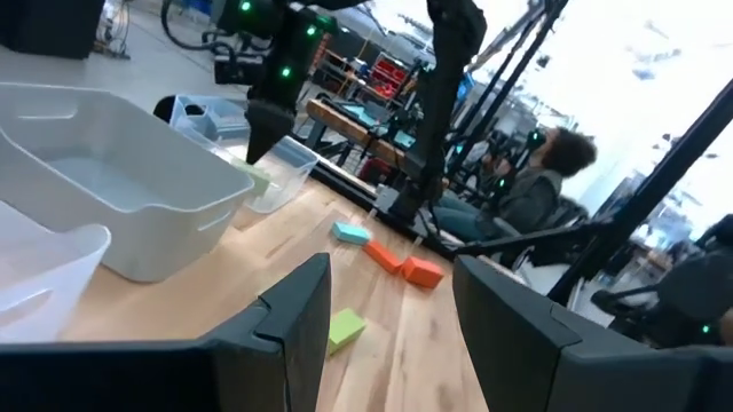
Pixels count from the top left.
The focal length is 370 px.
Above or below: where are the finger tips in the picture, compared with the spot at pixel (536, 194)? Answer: The finger tips appear below the spot at pixel (536, 194) in the picture.
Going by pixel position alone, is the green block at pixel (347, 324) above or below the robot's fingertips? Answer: The green block at pixel (347, 324) appears below the robot's fingertips in the photo.
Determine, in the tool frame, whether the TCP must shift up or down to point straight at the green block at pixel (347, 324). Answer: It's down in the gripper's frame.
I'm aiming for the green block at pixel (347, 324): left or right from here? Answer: It's left for the green block at pixel (347, 324).
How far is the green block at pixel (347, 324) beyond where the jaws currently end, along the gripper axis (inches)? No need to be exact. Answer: 8 in.
